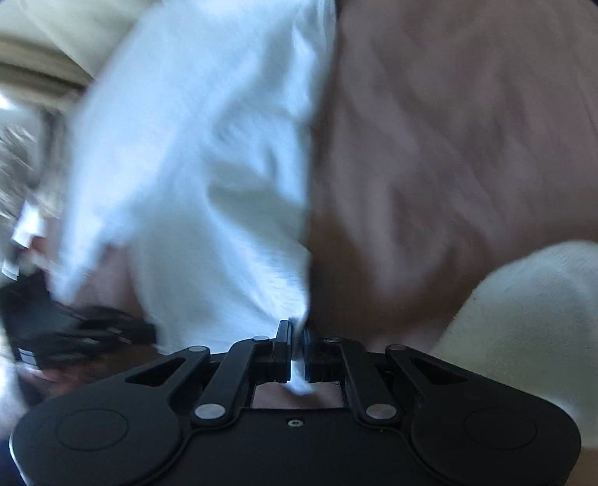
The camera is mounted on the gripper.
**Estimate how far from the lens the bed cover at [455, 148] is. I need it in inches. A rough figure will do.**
It's about 5 in away.

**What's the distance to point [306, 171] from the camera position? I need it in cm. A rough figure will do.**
It's about 18 cm away.

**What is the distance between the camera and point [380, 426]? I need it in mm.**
50 mm, roughly.

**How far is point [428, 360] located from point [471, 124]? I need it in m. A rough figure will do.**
About 0.12 m apart.

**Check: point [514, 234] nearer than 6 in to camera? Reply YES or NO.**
YES

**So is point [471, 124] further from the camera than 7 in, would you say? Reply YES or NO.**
NO

